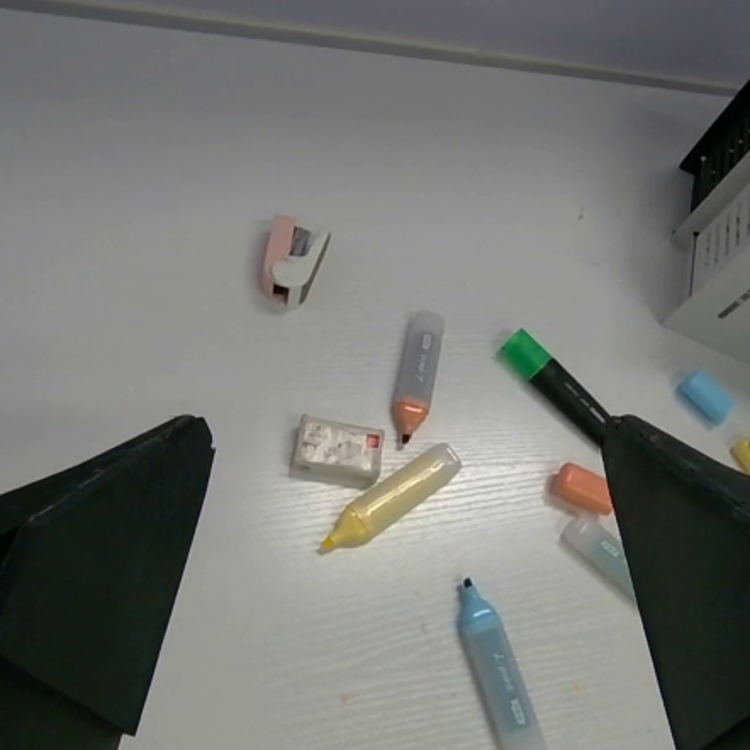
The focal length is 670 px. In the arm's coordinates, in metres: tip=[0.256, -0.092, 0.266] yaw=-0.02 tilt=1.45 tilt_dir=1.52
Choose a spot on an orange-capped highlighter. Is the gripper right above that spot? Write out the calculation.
Orange-capped highlighter: at (579, 486)
Going straight down, the gripper lands at: (290, 627)
Error right in the picture ≈ 0.178 m
Error up in the picture ≈ 0.094 m
Picture right, in the arm's axes = (cos(yaw), sin(yaw)) = (cos(-0.02), sin(-0.02)) = (1.000, -0.020)
Picture up, in the arm's axes = (-sin(yaw), cos(yaw)) = (0.020, 1.000)
Move = error right * picture right + error up * picture up = 0.178 * (1.000, -0.020) + 0.094 * (0.020, 1.000) = (0.180, 0.090) m
Goal = tip + move = (0.256, -0.092) + (0.180, 0.090) = (0.436, -0.002) m
Distance to move = sqrt(0.180^2 + 0.090^2) = 0.201 m
Lined up (within 0.02 m)? 0.201 >= 0.02, so no
